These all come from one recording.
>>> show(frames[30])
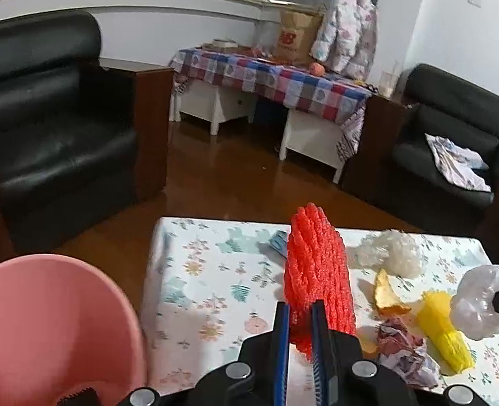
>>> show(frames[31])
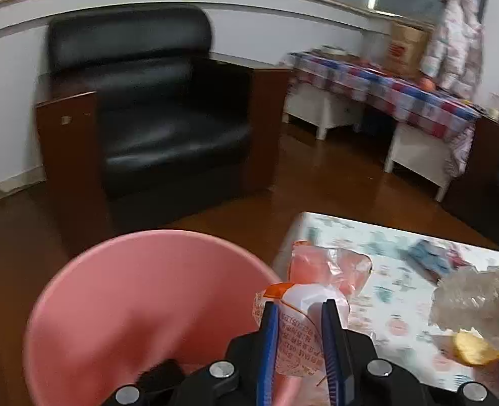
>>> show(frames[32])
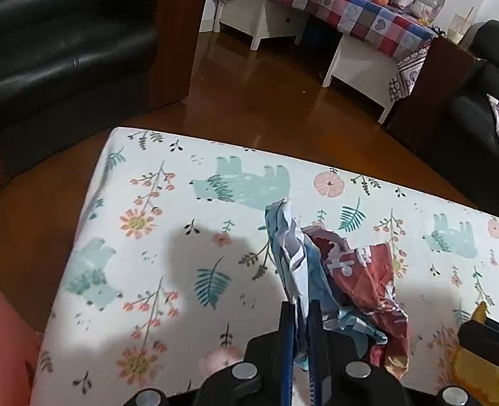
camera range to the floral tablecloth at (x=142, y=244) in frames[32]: 17.2 centimetres
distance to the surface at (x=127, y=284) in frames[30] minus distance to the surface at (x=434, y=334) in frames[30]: 63.7 centimetres
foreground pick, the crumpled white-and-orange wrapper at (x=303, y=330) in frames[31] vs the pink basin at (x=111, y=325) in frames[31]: The crumpled white-and-orange wrapper
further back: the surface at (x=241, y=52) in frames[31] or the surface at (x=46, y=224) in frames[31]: The surface at (x=241, y=52) in frames[31]
